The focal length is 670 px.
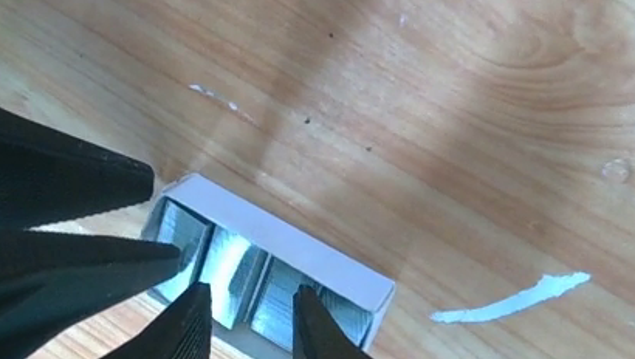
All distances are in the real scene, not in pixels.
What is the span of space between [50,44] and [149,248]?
0.203 ft

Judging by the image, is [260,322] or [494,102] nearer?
[494,102]

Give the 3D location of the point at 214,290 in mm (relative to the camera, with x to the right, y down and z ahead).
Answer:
(-24, 26, 155)

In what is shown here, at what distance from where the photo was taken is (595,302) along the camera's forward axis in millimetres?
135

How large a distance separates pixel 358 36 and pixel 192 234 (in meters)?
0.057

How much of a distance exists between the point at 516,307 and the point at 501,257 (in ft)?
0.038

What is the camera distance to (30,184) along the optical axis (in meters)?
0.133

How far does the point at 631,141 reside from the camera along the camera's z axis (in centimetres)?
12.2

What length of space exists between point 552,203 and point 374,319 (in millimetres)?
43

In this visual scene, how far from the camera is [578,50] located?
4.75 inches

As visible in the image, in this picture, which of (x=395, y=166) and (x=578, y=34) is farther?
(x=395, y=166)

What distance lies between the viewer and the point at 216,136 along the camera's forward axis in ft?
0.506

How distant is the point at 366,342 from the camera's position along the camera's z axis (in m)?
0.145

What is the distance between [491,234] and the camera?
138 mm

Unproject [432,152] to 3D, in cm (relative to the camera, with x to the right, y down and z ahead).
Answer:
(2.3, -0.5, 13.6)

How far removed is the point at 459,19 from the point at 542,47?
1.6cm

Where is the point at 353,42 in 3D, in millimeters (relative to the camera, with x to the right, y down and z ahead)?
(7, -27, 135)

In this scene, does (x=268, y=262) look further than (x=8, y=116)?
Yes

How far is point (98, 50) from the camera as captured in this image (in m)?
0.159

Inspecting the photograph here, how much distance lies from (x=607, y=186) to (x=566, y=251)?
0.050ft

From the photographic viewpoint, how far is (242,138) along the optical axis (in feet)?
0.498
